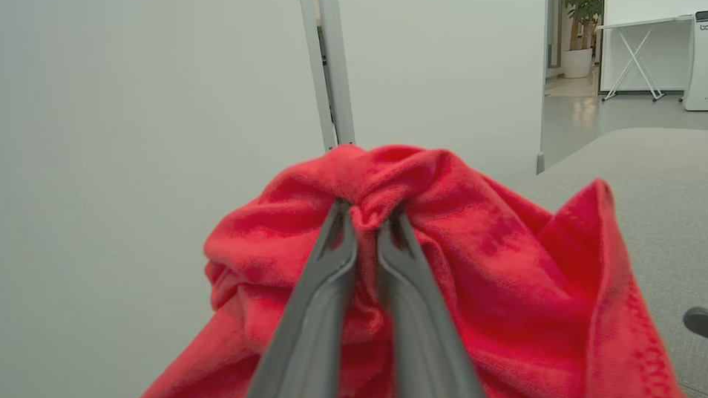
Query: Which is the more faraway one, point (96, 244) or point (530, 64)?
Result: Point (530, 64).
Query: ok so point (61, 327) and point (268, 30), which one is further away from the camera in this shot
Result: Point (268, 30).
Query: Need depth of point (6, 153) from the camera.
Result: 43.7 cm.
Query: What's the camera depth reading for point (669, 111)?
Result: 290.9 cm.
Query: i need the depth for point (624, 31)
Result: 327.5 cm.
Query: Could you work out the distance between point (61, 327) and point (268, 30)?
Result: 56.5 cm.
Query: need distance point (96, 244) to point (6, 153)
Result: 16.3 cm.
